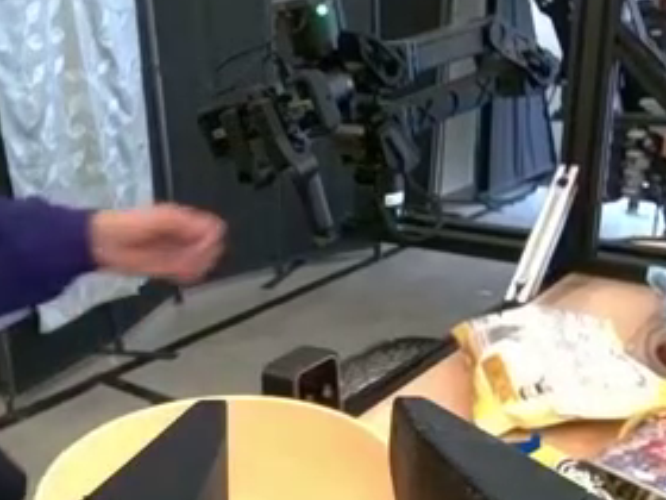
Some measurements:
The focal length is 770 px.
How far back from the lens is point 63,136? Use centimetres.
approx. 254.4 cm
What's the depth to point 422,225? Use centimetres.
approx. 93.8 cm
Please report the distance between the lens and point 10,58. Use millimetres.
approx. 2337 mm
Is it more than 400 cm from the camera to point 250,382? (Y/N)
N
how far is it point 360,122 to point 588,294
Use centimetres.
approx. 33.2 cm
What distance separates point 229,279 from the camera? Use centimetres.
approx. 355.5 cm
